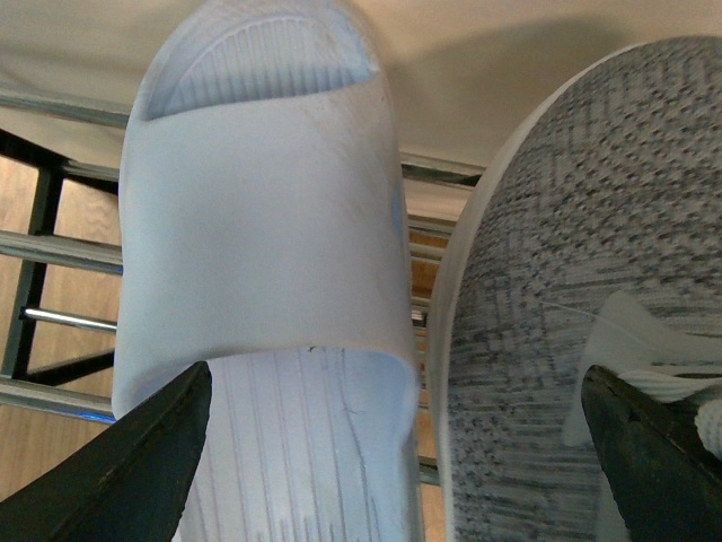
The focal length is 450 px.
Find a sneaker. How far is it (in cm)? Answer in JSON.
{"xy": [553, 294], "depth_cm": 10.9}
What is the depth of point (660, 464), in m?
0.078
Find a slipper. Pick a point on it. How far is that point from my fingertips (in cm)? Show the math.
Where the fingertips would meet: pixel (396, 377), depth: about 10.0 cm
Slipper: pixel (265, 216), depth: about 12.0 cm
Ahead = object depth - fingertip depth = 12.0 - 10.0 = 2.0 cm
Right of the fingertips: about -3.3 cm
Down from the fingertips: about -3.8 cm
Distance = sqrt(ahead^2 + right^2 + down^2) = sqrt(2.0^2 + (-3.3)^2 + (-3.8)^2) = 5.4 cm
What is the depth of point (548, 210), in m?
0.116
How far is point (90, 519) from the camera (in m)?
0.060
